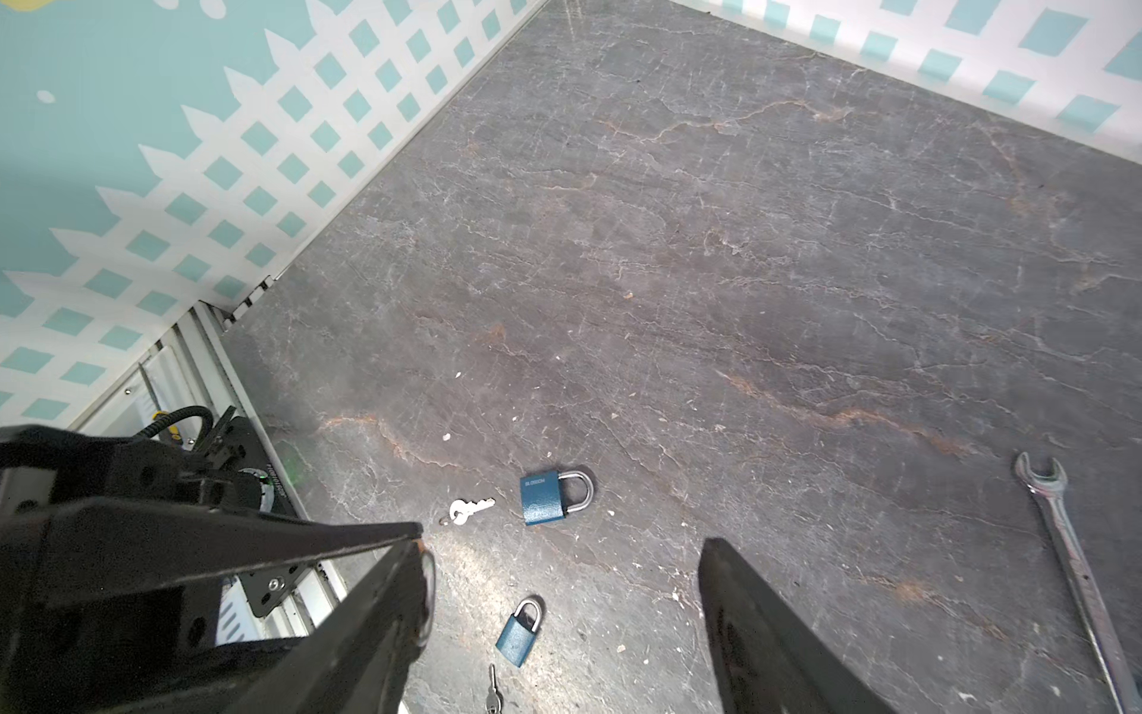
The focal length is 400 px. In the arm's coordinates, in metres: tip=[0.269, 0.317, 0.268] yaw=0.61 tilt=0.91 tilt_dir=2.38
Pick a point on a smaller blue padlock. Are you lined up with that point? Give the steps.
Smaller blue padlock: pixel (519, 634)
Going straight down, the gripper lands at: (634, 541)
Offset right in the picture ≈ -0.093 m
Offset up in the picture ≈ -0.062 m
Picture right, in the arm's axes = (cos(yaw), sin(yaw)) = (cos(0.61), sin(0.61)) = (0.820, 0.573)
Picture up, in the arm's axes = (-sin(yaw), cos(yaw)) = (-0.573, 0.820)
Move = offset right × picture right + offset up × picture up = -0.093 × (0.820, 0.573) + (-0.062) × (-0.573, 0.820) = (-0.041, -0.104) m
Goal = tip + move = (0.269, 0.317) + (-0.041, -0.104) = (0.228, 0.213) m
Distance to move = √((-0.041)² + (-0.104)²) = 0.112 m
Lined up (within 0.02 m)? 0.112 ≥ 0.02, so no
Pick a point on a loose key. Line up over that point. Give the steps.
Loose key: pixel (470, 510)
Going straight down, the gripper lands at: (634, 541)
Offset right in the picture ≈ -0.144 m
Offset up in the picture ≈ 0.024 m
Picture right, in the arm's axes = (cos(yaw), sin(yaw)) = (cos(0.61), sin(0.61)) = (0.820, 0.573)
Picture up, in the arm's axes = (-sin(yaw), cos(yaw)) = (-0.573, 0.820)
Move = offset right × picture right + offset up × picture up = -0.144 × (0.820, 0.573) + 0.024 × (-0.573, 0.820) = (-0.132, -0.063) m
Goal = tip + move = (0.269, 0.317) + (-0.132, -0.063) = (0.137, 0.254) m
Distance to move = √((-0.132)² + (-0.063)²) = 0.146 m
Lined up before the move (within 0.02 m)? 0.146 ≥ 0.02, so no
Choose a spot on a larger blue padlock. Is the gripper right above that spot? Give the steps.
Larger blue padlock: pixel (543, 497)
Going straight down, the gripper lands at: (634, 541)
Offset right in the picture ≈ -0.072 m
Offset up in the picture ≈ 0.032 m
Picture right, in the arm's axes = (cos(yaw), sin(yaw)) = (cos(0.61), sin(0.61)) = (0.820, 0.573)
Picture up, in the arm's axes = (-sin(yaw), cos(yaw)) = (-0.573, 0.820)
Move = offset right × picture right + offset up × picture up = -0.072 × (0.820, 0.573) + 0.032 × (-0.573, 0.820) = (-0.077, -0.015) m
Goal = tip + move = (0.269, 0.317) + (-0.077, -0.015) = (0.192, 0.302) m
Distance to move = √((-0.077)² + (-0.015)²) = 0.078 m
Lined up (within 0.02 m)? 0.078 ≥ 0.02, so no
